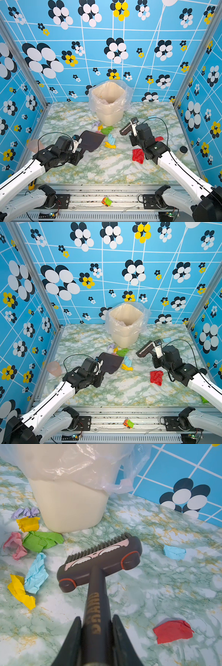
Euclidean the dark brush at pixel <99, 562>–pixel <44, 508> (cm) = 19
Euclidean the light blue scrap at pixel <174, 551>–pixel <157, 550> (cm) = 5
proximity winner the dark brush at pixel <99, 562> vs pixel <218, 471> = dark brush at pixel <99, 562>
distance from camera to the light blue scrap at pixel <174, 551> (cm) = 40
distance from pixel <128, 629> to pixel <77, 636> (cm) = 25
